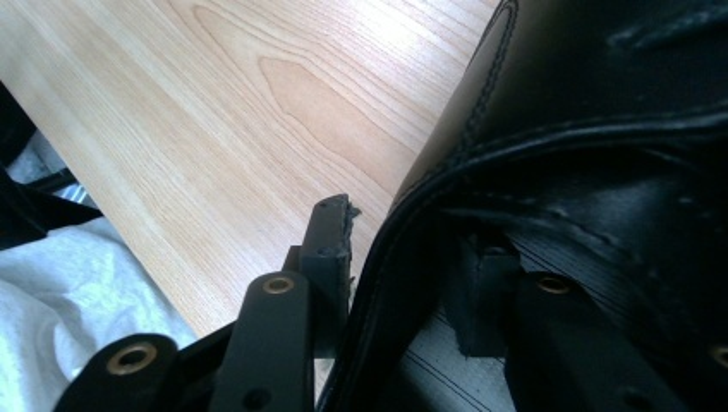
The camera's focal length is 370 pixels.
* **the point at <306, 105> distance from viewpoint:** 177mm.
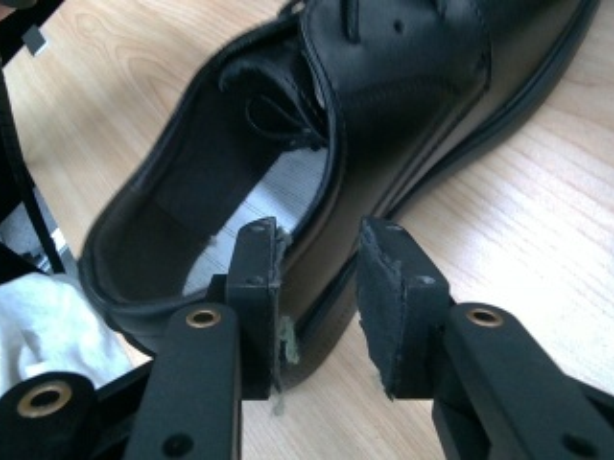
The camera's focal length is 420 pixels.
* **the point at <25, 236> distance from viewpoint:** 1292mm.
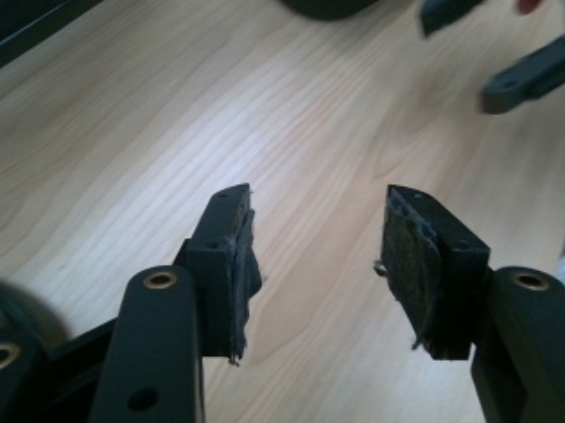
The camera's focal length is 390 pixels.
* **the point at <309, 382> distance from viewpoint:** 182mm.
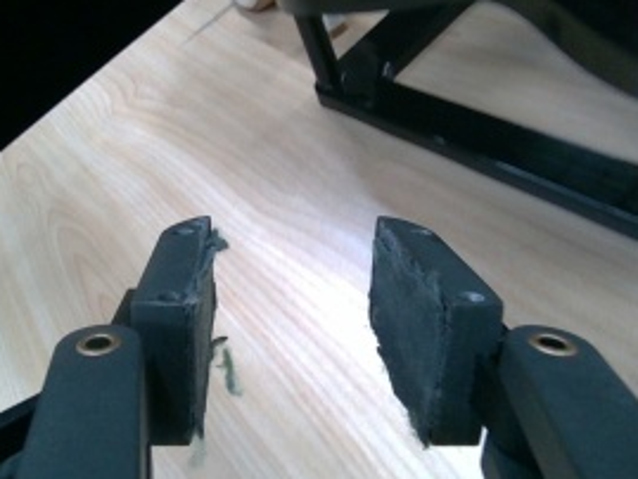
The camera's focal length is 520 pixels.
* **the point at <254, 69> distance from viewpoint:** 398mm.
